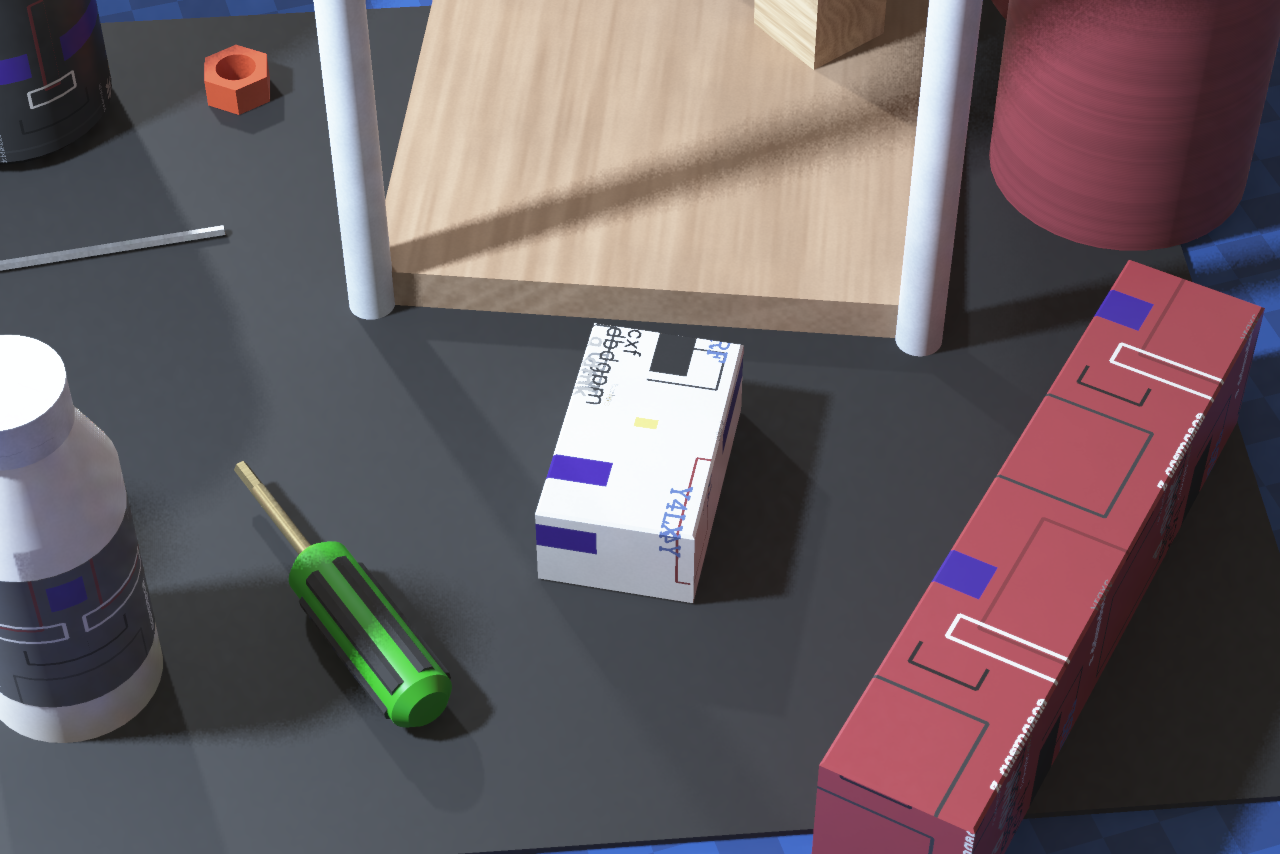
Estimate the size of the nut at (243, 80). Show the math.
True size ≈ 2.0 cm
Endpoints: (204, 80), (269, 80)
Apparent size = 269 − 204 = 65 px
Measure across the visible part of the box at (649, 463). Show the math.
True size ≈ 4.5 cm
Endpoints: (558, 441), (722, 481)
Apparent size = √((722 − 558)² + (481 − 441)²) = 169 px
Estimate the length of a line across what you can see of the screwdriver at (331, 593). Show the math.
True size ≈ 1.9 cm
Endpoints: (307, 613), (366, 568)
Apparent size = √((366 − 307)² + (613 − 568)²) = 74 px
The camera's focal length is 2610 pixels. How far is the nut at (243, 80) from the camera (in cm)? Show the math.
Depth = focal length × true size ÷ apparent size = 2610 × 2.0 ÷ 65 = 80.3 cm
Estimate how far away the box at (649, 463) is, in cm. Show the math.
Depth = focal length × true size ÷ apparent size = 2610 × 4.5 ÷ 169 = 69.5 cm
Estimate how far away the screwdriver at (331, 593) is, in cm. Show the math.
Depth = focal length × true size ÷ apparent size = 2610 × 1.9 ÷ 74 = 67.0 cm
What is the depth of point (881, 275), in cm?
74.6
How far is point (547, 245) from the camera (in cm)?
75.4
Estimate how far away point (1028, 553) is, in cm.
63.3
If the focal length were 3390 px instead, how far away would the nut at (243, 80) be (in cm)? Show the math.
Depth = focal length × true size ÷ apparent size = 3390 × 2.0 ÷ 65 = 104.3 cm
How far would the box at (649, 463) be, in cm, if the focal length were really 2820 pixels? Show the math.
Depth = focal length × true size ÷ apparent size = 2820 × 4.5 ÷ 169 = 75.1 cm
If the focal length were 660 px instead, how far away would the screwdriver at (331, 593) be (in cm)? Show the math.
Depth = focal length × true size ÷ apparent size = 660 × 1.9 ÷ 74 = 16.9 cm
